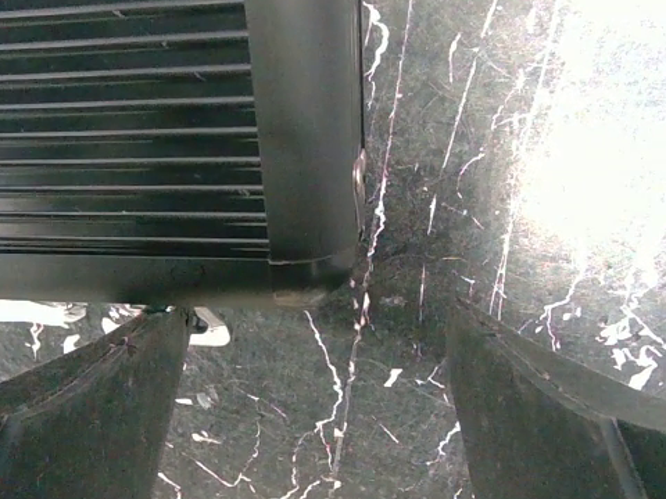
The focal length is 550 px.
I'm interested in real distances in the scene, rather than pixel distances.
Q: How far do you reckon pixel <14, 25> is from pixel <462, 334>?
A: My estimate is 11.0 cm.
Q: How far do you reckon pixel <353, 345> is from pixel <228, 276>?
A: My estimate is 8.8 cm.
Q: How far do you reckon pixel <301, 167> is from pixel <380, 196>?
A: My estimate is 7.0 cm.
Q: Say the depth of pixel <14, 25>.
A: Roughly 8.6 cm from the viewpoint.
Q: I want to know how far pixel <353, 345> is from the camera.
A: It's 18.0 cm away.
